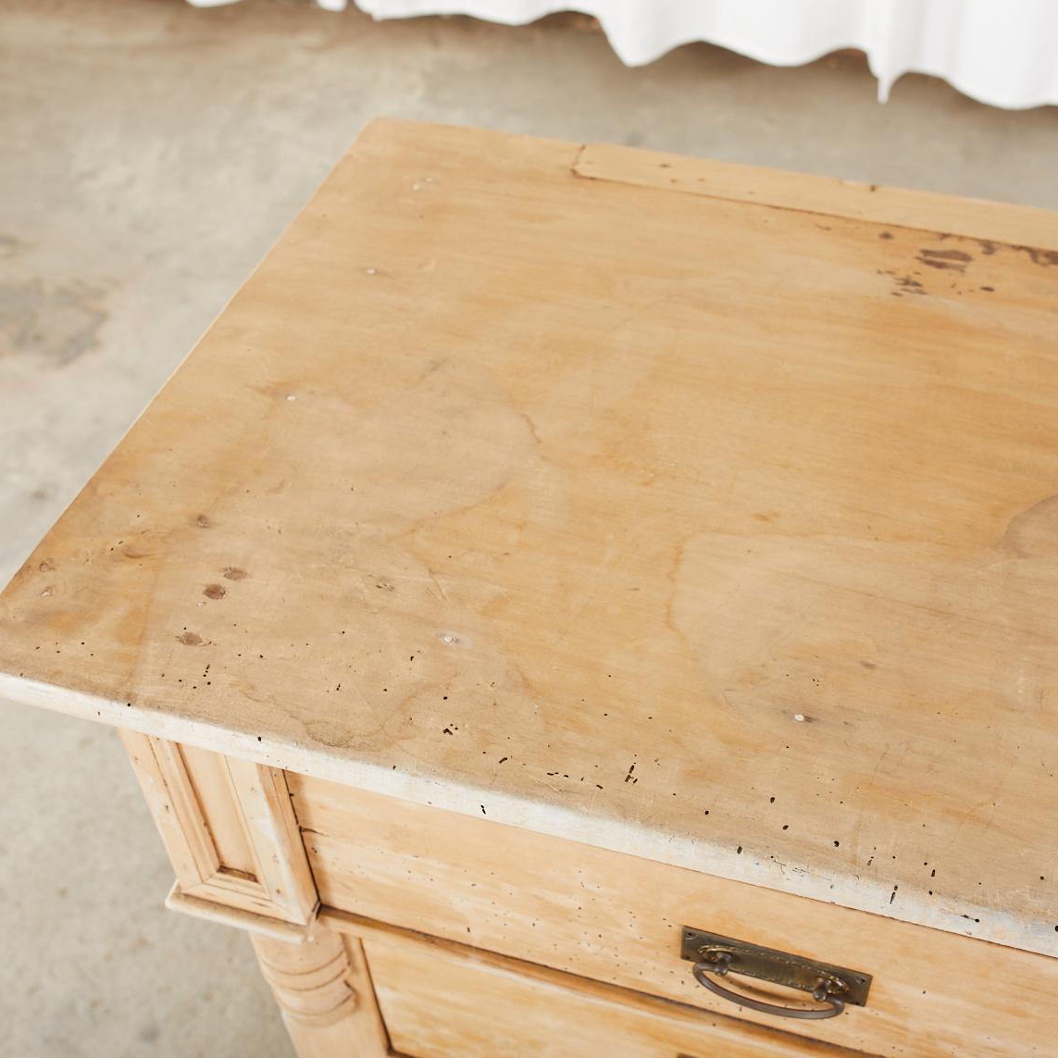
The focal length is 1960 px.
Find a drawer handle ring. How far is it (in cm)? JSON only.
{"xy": [760, 1005], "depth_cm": 100.4}
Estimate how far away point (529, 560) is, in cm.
102.4
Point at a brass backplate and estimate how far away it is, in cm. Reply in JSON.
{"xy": [777, 964], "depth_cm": 99.7}
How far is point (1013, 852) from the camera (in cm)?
91.1
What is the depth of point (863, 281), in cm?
120.6
